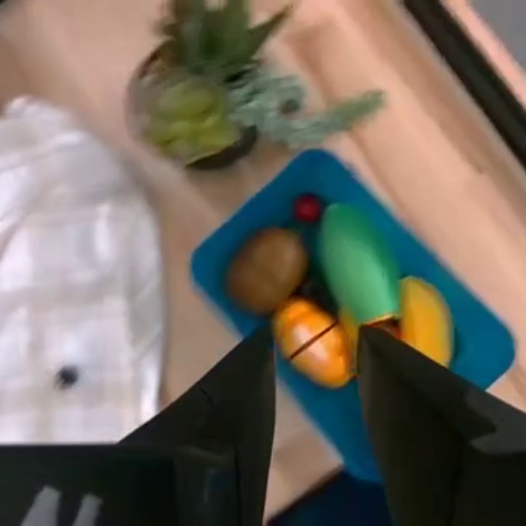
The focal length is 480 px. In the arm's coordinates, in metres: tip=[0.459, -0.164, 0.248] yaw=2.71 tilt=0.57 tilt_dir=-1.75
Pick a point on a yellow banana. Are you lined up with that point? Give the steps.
Yellow banana: at (424, 311)
Where the gripper would land: (345, 353)
Gap right in the image ≈ 0.055 m
Gap up in the image ≈ 0.027 m
Image right, in the arm's axes = (cos(yaw), sin(yaw)) = (cos(2.71), sin(2.71)) = (-0.908, 0.418)
Image up, in the arm's axes = (-sin(yaw), cos(yaw)) = (-0.418, -0.908)
Move = gap right × image right + gap up × image up = 0.055 × (-0.908, 0.418) + 0.027 × (-0.418, -0.908) = (-0.061, -0.002) m
Target = tip + move = (0.459, -0.164) + (-0.061, -0.002) = (0.398, -0.166) m
Distance to move = √((-0.061)² + (-0.002)²) = 0.061 m
Lined up (within 0.02 m)? 0.061 ≥ 0.02, so no
